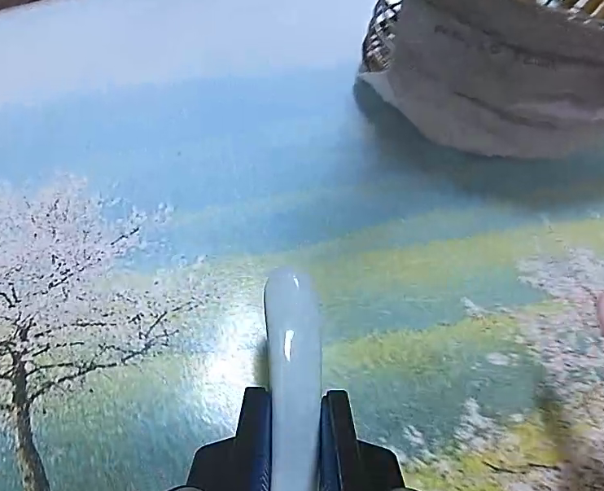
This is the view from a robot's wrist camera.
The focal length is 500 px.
Query: What's the camera depth reading for the surface at (414, 87)?
Result: 186 mm
Query: Which is farther from the spot the photo was taken from, the surface at (94, 67) or the surface at (168, 212)?
Result: the surface at (94, 67)
Query: What's the camera depth reading for the table @ (122, 124)?
Result: 194 mm
Query: The surface at (305, 139) is how far from the camera?
Result: 202 mm
Query: farther from camera: the surface at (161, 128) than the surface at (103, 314)?
Result: yes
Query: Work out how far the surface at (364, 26) is from the camera's viewpoint.
Result: 251 mm
